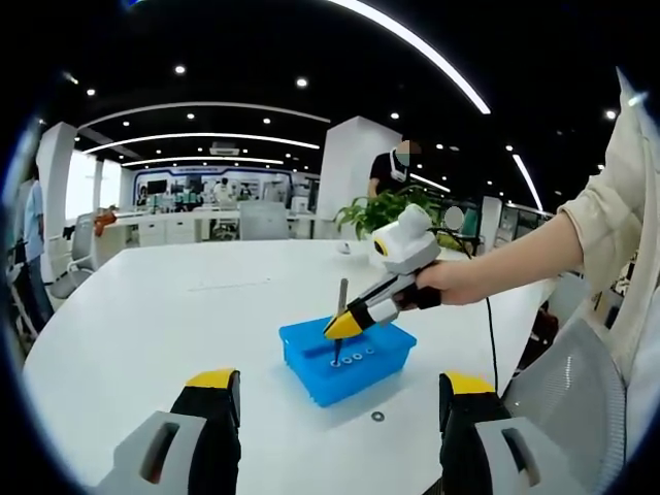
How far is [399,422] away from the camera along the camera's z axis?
0.206 m

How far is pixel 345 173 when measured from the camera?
3.050m

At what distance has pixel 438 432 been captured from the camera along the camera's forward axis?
18.5 centimetres

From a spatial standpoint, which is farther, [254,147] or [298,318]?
[254,147]

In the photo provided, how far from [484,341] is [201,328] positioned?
1.866ft

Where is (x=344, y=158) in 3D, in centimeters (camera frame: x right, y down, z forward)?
(4.4, -170.3, 306.0)

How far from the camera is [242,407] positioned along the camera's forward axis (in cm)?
19.7

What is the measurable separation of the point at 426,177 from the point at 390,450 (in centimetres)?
544.2

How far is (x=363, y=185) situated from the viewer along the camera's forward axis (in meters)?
3.091

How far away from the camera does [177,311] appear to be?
34.8 centimetres

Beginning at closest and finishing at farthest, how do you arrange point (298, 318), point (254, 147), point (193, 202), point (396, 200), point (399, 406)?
point (399, 406), point (298, 318), point (396, 200), point (193, 202), point (254, 147)

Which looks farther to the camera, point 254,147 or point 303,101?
point 254,147

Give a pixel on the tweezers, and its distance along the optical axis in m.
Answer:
[341,298], 0.276 m

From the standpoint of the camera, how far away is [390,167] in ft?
5.432

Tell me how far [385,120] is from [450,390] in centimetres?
399.9

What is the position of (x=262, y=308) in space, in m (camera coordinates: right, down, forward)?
(-0.168, 0.085, 0.432)

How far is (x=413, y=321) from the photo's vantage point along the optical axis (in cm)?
46.0

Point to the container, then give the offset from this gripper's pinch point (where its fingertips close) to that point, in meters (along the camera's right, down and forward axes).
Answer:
(310, 384), offset (-0.040, 0.076, 0.110)

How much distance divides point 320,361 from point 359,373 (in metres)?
0.085
